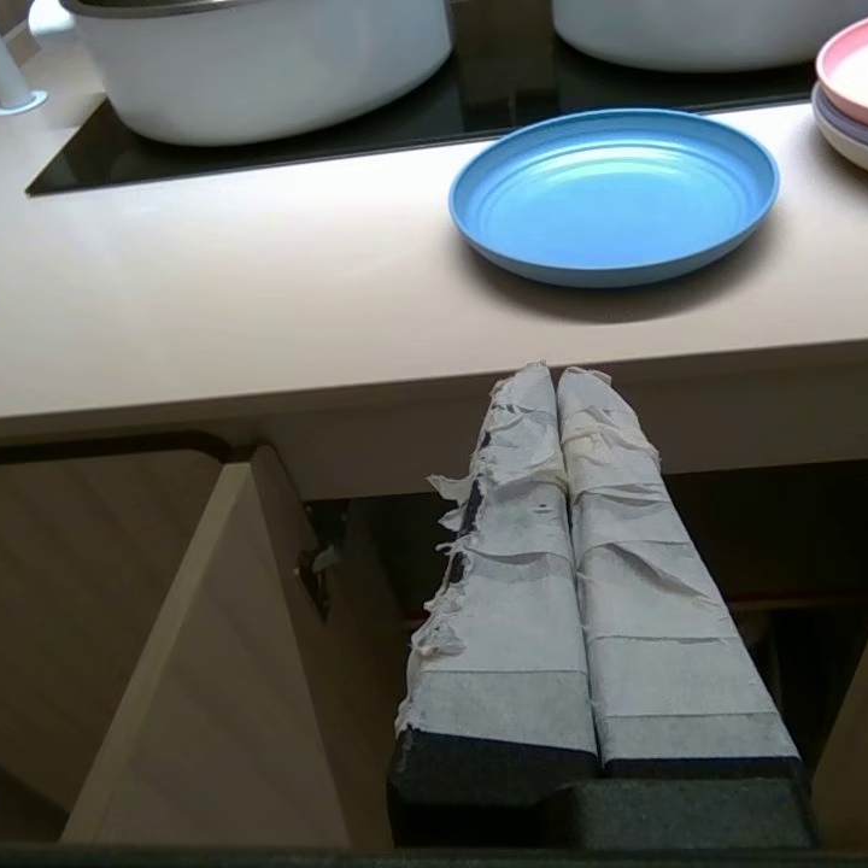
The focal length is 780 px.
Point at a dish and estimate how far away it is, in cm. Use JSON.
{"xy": [615, 195], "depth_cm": 50.5}
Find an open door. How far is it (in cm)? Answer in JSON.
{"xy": [199, 652], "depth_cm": 37.9}
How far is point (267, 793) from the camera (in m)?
0.443
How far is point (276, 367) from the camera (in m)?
0.431
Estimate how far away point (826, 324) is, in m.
0.396
